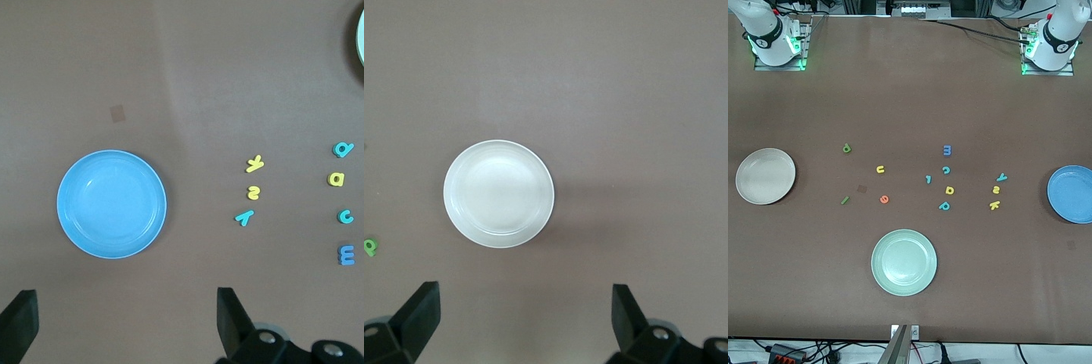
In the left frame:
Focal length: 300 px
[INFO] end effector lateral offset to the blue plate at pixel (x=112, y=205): Left: 6 cm.
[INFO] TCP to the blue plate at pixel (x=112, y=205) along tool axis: 40 cm.
